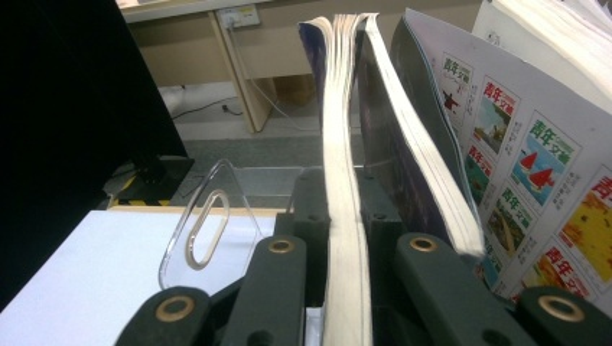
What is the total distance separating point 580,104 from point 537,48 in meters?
0.055

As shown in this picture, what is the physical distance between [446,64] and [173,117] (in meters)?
2.239

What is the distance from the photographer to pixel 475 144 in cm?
16.3

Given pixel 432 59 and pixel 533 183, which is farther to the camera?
pixel 432 59

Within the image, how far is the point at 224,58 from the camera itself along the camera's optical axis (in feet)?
5.066

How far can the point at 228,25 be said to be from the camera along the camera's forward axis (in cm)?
143.1

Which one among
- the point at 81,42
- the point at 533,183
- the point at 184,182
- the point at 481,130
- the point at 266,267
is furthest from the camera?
the point at 184,182

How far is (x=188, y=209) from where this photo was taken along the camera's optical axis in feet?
0.859

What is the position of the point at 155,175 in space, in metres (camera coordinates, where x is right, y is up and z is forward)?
(-0.757, -0.008, 1.575)

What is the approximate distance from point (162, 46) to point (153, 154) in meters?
0.550

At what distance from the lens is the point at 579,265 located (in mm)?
109

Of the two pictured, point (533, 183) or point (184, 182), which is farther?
point (184, 182)

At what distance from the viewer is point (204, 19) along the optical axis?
1.433 metres

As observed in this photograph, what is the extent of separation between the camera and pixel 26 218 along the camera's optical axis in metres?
1.176

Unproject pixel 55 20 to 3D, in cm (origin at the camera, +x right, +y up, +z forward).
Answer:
(-88.4, 54.1, 110.3)

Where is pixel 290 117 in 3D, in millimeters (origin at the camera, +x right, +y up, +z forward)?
(-89, 338, 1892)

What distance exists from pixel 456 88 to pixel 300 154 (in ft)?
4.709

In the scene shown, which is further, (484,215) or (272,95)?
(272,95)

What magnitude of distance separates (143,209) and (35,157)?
1.039m

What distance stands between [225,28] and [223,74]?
0.249m

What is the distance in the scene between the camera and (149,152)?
150.6cm

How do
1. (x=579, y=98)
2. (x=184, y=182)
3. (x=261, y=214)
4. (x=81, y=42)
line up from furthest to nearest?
(x=184, y=182)
(x=81, y=42)
(x=261, y=214)
(x=579, y=98)

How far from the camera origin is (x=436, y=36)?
0.170 m
